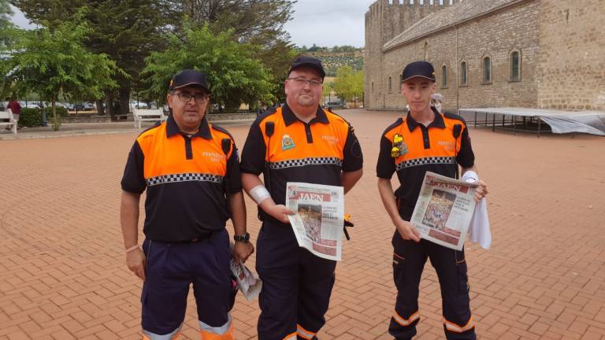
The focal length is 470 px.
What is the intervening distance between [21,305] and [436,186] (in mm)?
3899

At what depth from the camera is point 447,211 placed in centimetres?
302

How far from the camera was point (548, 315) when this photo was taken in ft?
13.5

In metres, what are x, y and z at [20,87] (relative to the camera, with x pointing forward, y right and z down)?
(22.66, -13.67, -4.00)

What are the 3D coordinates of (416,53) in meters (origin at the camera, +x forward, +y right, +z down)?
(48.38, 11.80, -12.12)

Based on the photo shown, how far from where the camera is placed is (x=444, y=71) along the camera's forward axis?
4262 centimetres

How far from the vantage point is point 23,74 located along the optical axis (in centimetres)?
2300

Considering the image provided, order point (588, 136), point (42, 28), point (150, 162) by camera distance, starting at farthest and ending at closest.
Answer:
point (42, 28), point (588, 136), point (150, 162)

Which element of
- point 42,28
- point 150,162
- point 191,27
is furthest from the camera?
point 191,27

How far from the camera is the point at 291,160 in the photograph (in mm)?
2875

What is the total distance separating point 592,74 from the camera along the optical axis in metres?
24.6

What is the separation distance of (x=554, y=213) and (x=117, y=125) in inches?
1155

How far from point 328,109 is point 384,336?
190 cm

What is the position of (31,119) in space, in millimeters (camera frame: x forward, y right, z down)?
(28016, -16289, -3050)

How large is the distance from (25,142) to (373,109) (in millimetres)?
48553

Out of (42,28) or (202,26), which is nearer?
(42,28)

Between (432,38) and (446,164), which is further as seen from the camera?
(432,38)

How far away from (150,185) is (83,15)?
28.5 meters

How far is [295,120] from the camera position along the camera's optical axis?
292cm

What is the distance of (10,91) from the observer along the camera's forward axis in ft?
74.8

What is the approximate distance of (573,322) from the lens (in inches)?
157

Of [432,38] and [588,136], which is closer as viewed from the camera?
[588,136]

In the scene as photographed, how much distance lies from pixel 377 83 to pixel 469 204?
60040 millimetres
